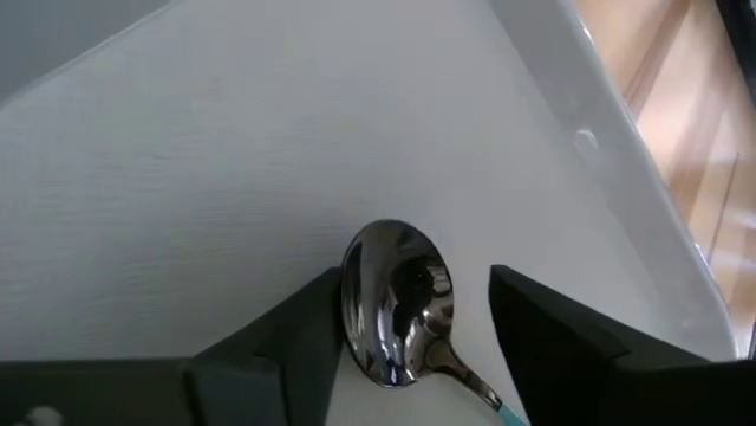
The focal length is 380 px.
<question>how to center the jaws on the spoon at column 397, row 296? left or right, up or down, how much
[centimeters]</question>
<answer>left by 0.6 and down by 0.3</answer>
